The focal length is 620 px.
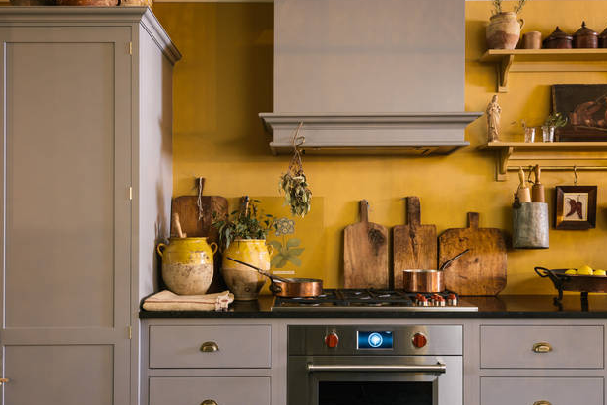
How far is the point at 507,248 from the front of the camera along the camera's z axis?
10.9 feet

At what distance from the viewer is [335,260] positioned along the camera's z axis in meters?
3.32

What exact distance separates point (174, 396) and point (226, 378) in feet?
0.76

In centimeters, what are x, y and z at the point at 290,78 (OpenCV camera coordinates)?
(-6, -59, 298)

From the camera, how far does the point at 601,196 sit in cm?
336

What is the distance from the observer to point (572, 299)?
128 inches

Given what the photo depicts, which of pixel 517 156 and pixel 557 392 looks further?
pixel 517 156

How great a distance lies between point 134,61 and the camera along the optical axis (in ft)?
8.54

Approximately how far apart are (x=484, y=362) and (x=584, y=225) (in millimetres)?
1095

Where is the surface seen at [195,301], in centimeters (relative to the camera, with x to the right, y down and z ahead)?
(-46, 42, 264)

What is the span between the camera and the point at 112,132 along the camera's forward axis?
2.59 meters

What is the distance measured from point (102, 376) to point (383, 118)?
1.69 meters

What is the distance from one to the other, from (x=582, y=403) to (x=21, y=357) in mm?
2369

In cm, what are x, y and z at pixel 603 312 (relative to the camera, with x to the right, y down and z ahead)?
(126, 46, 267)

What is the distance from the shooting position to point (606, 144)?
3.19 metres

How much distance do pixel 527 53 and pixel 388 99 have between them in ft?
2.67

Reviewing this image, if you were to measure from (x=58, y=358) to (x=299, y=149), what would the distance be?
1.47 meters

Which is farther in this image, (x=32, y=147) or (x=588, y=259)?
(x=588, y=259)

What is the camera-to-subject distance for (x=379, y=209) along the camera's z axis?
3.34 m

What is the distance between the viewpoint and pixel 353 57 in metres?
2.99

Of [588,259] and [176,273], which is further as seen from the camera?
[588,259]
